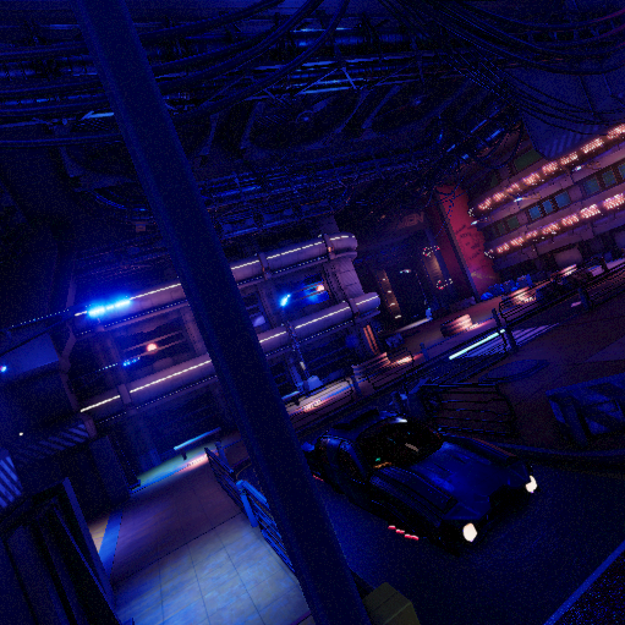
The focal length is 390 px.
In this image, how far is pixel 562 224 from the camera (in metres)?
34.5

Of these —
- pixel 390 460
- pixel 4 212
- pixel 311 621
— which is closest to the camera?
pixel 311 621

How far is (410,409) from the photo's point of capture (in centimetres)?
1182

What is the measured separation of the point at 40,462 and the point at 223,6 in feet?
56.4

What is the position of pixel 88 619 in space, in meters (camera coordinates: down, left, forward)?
(5.01, 3.65, 6.02)

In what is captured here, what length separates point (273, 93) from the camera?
9962 millimetres

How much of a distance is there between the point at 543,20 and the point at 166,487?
1849cm

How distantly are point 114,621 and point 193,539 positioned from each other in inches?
127

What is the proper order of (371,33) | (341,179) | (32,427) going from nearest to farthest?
1. (371,33)
2. (32,427)
3. (341,179)

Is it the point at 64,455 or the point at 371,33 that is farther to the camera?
the point at 64,455

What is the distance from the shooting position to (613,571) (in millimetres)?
4563

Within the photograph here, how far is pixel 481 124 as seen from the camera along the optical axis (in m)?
24.5

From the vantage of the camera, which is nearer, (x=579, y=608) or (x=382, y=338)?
(x=579, y=608)

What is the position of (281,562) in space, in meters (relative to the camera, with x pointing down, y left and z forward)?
(4.60, 0.57, 6.95)

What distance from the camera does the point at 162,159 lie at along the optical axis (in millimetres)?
1645

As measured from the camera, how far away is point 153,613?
268 inches

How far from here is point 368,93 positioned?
1577cm

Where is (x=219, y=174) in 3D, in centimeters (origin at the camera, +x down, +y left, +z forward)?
(-686, 469, 1987)

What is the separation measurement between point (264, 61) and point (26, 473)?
660 inches

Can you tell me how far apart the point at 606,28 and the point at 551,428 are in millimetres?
15836

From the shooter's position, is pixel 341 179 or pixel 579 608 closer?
pixel 579 608

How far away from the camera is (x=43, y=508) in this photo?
244 inches

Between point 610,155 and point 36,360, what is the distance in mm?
39457
